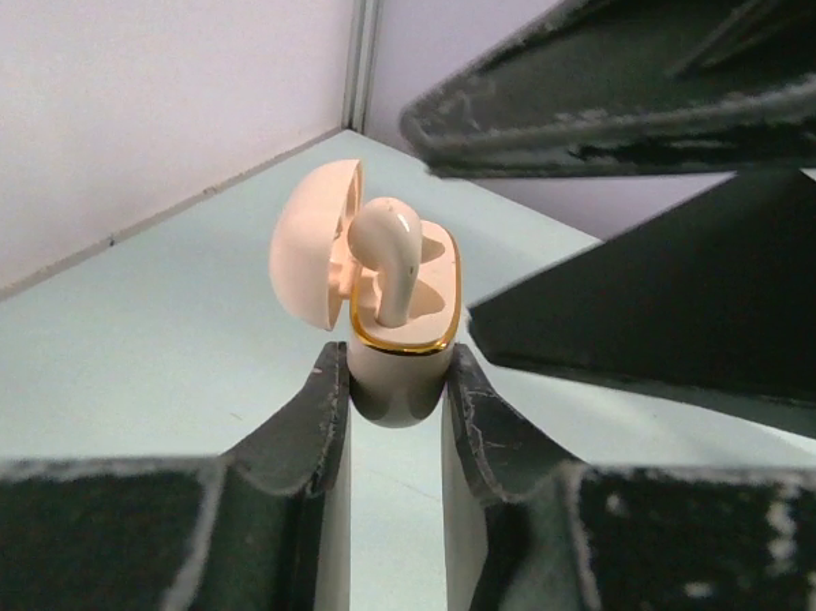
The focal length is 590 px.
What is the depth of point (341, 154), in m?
0.800
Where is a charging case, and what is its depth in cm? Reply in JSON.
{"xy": [435, 285], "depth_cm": 12.3}
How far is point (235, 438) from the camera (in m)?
0.440
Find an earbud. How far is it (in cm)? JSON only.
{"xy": [386, 246], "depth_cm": 10.7}
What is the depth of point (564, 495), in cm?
4.0
